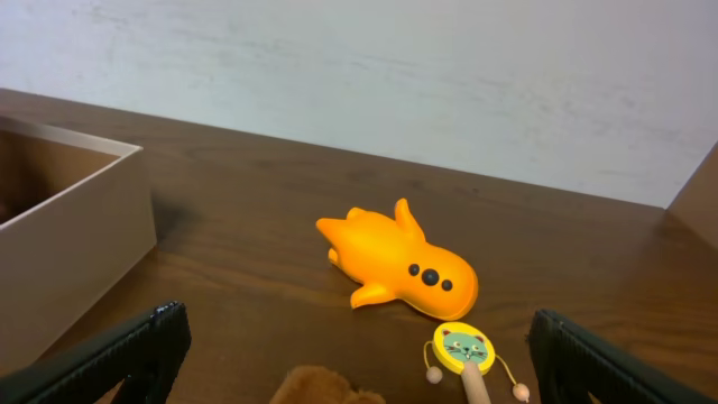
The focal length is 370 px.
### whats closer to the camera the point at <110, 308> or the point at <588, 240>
Pretty sure it's the point at <110, 308>.

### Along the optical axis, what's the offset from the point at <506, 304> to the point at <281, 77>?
20.8 centimeters behind.

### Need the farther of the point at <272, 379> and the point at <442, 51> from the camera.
That would be the point at <442, 51>.

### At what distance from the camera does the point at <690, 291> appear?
I'd estimate 43.1 centimeters.

